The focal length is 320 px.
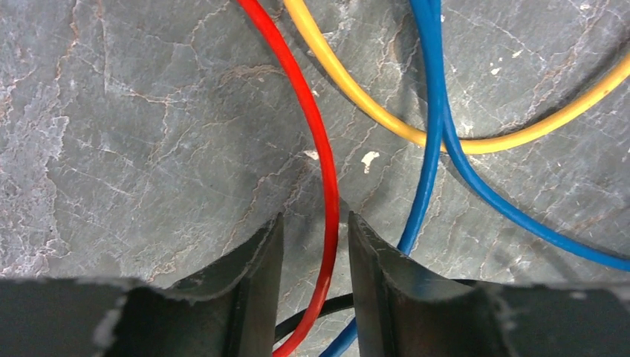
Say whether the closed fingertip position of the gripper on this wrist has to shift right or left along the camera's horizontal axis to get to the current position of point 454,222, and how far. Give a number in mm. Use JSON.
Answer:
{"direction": "right", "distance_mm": 69}

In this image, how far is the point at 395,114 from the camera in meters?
0.140

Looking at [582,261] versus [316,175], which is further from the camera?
[582,261]

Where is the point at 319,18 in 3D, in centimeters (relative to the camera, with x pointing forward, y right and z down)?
(12.5, 0.0, -6.3)

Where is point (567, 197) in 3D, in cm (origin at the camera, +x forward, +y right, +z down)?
(16.0, 12.4, 0.9)

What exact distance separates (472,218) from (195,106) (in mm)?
140

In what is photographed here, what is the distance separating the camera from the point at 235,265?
3.42 inches

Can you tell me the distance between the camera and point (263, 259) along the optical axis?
0.303 ft

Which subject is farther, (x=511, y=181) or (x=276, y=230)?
(x=511, y=181)

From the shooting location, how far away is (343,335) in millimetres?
164

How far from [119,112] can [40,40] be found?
0.118ft

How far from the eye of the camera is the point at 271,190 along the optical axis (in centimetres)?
14.9

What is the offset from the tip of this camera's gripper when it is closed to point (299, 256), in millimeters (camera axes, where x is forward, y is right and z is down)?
(13, -8, 21)

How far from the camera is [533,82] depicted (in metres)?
0.139

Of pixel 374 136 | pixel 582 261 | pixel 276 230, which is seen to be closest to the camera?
pixel 276 230

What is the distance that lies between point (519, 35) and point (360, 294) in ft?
0.402

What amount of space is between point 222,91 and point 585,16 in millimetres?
152

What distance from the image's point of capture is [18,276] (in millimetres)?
157

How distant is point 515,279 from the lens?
0.577ft

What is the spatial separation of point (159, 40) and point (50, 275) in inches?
5.05

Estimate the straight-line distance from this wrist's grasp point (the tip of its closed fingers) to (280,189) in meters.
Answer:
0.022

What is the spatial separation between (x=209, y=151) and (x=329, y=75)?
0.201 ft

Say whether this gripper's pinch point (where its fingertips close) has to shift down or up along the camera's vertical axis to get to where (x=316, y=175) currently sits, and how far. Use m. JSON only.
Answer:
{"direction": "up", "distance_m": 0.020}

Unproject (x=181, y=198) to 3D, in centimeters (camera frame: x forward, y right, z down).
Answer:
(14.8, -6.4, 0.8)

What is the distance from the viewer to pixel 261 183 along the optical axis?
0.148 metres

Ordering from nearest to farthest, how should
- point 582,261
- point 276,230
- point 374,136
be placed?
point 276,230, point 374,136, point 582,261

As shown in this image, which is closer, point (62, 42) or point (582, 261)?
point (62, 42)
